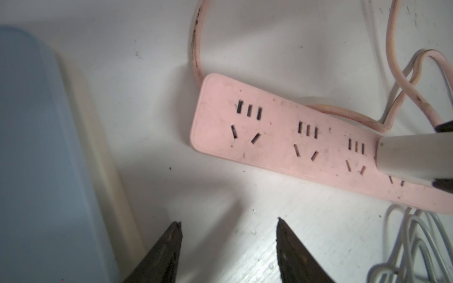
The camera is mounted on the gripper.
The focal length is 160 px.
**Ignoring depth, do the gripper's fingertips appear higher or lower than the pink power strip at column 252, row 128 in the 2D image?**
lower

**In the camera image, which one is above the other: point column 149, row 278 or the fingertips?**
the fingertips

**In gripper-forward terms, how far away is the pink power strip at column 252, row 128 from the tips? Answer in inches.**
1.0

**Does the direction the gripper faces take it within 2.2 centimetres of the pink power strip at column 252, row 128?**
nope

